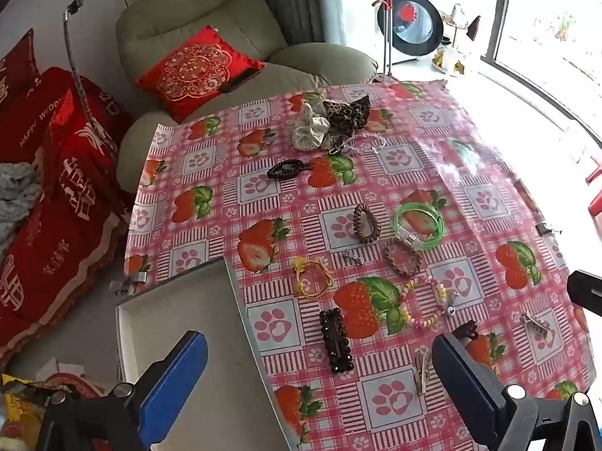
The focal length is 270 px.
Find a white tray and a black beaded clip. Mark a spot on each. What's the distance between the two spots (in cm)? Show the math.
White tray: pixel (176, 307), depth ≈ 35.5 cm
Black beaded clip: pixel (336, 340), depth ≈ 31.4 cm
Gap in the image plane ≈ 23.4 cm
Depth gap = 35.5 − 31.4 = 4.1 cm
Straight-line distance = √(gap in the image plane² + depth gap²) = √(23.4² + 4.1²) = 23.8 cm
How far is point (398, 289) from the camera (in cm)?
34.3
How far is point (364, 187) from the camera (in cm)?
42.5
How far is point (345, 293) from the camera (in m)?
0.35
